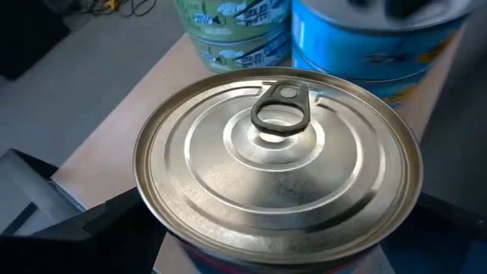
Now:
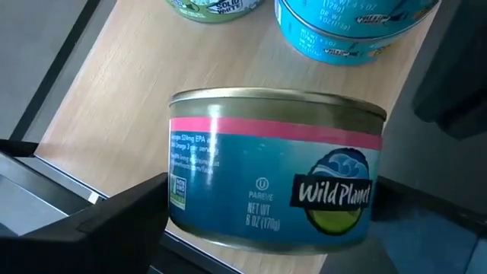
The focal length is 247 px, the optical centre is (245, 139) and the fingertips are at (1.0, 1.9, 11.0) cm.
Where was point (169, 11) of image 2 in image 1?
[200, 67]
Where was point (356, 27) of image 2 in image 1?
[363, 67]
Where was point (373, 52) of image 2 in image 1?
[387, 97]
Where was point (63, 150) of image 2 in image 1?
[78, 175]
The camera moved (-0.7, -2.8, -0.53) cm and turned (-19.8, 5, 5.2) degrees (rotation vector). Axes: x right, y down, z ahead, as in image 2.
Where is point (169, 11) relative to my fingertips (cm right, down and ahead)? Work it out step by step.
In image 1: (200, 67)
Lens distortion: small
Corrected for the turn = (200, 67) rotated by (19.8, -5, -5.2) degrees = (154, -37)
Disparity in y = -37 - 11 = -48 px
Pixels from centre = -37 - 139 = -176 px
Depth = (focal length * move down - pixels from centre * move ahead) / disparity = (247 * (-2.8) - (-176) * (-0.53)) / (-48) = (-691.6 - 93.28) / (-48) = -784.88 / (-48) = 16.4 cm
Right of the camera = (x - centre x) * depth / focal length = (169 - 245) * 16.4 / 247 = -5.0 cm
Down from the camera = (y - centre y) * depth / focal length = (11 - 139) * 16.4 / 247 = -8.5 cm
From the fingertips = (right, down, depth) - fingertips = (-5.0, -8.5, 16.4) - (1.0, 1.9, 11.0) = (-6.0, -10.4, 5.4) cm
Between the fingers? no
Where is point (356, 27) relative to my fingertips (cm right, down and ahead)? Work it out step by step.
In image 1: (363, 67)
Lens distortion: small
Corrected for the turn = (363, 67) rotated by (19.8, -5, -5.2) degrees = (345, -47)
Disparity in y = -47 - 27 = -74 px
Pixels from centre = -47 - 139 = -186 px
Depth = (focal length * move down - pixels from centre * move ahead) / disparity = (247 * (-2.8) - (-186) * (-0.53)) / (-74) = (-691.6 - 98.58) / (-74) = -790.18 / (-74) = 10.7 cm
Right of the camera = (x - centre x) * depth / focal length = (356 - 245) * 10.7 / 247 = 4.8 cm
Down from the camera = (y - centre y) * depth / focal length = (27 - 139) * 10.7 / 247 = -4.9 cm
From the fingertips = (right, down, depth) - fingertips = (4.8, -4.9, 10.7) - (1.0, 1.9, 11.0) = (3.8, -6.8, -0.3) cm
Between the fingers? no
